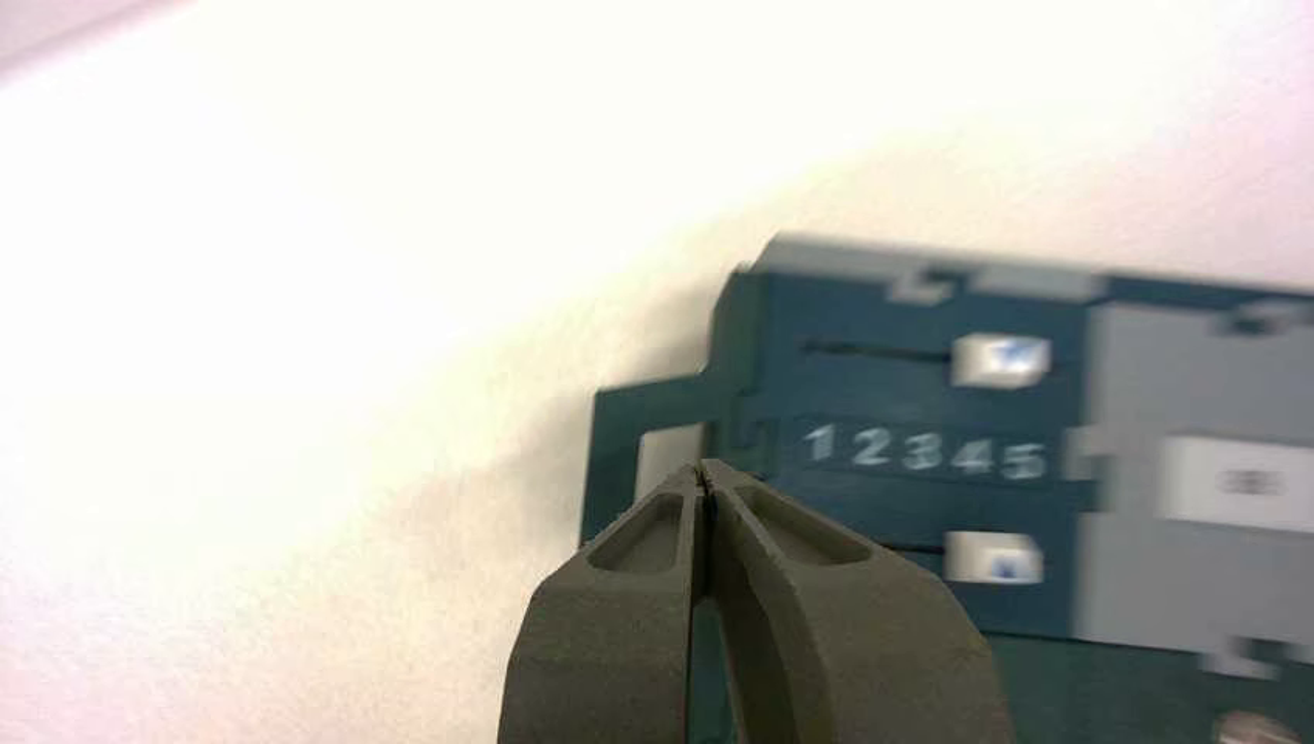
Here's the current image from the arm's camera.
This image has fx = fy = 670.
In real life, the bottom slider is about 3.0 cm long.
The bottom slider is roughly 1.5 cm across.
